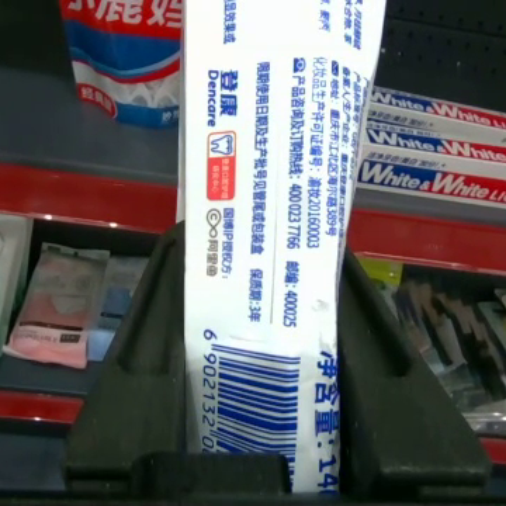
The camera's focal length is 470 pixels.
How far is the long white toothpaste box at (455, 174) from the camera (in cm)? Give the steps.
Actual size ≈ 4.9 cm
Edge pixels: (451, 199), (461, 140)
Apparent size = √((461 - 451)² + (199 - 140)²) = 60 px
Distance = focal length · actual size / apparent size = 470 · 4.9 / 60 = 38.4 cm
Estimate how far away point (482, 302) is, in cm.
85.0
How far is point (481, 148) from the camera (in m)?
0.376
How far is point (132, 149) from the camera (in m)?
0.380
